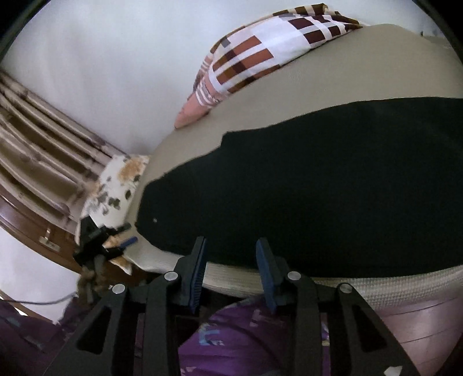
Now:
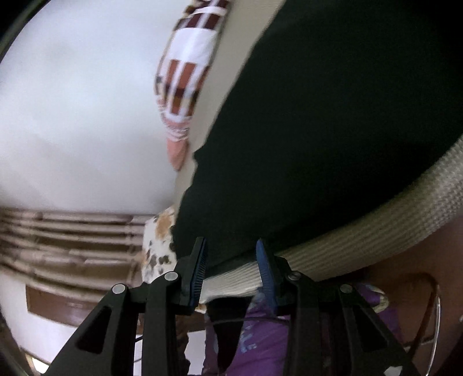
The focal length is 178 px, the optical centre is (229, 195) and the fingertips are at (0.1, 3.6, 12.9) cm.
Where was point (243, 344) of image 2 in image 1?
[203, 336]
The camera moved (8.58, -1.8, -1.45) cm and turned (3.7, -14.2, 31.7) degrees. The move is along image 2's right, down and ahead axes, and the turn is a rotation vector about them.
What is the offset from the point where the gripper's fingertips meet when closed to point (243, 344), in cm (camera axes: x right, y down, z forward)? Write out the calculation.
In image 1: (203, 336)
Lens distortion: too large to triangulate
Depth by eye ≈ 15.5 cm
Right of the camera ≈ 1.6 cm
Down from the camera ≈ 17.8 cm
Offset = (right, down, depth) − fingertips = (1.6, 17.8, 15.5) − (0.1, 3.6, 12.9) = (1.5, 14.2, 2.6) cm
Between the fingers? no
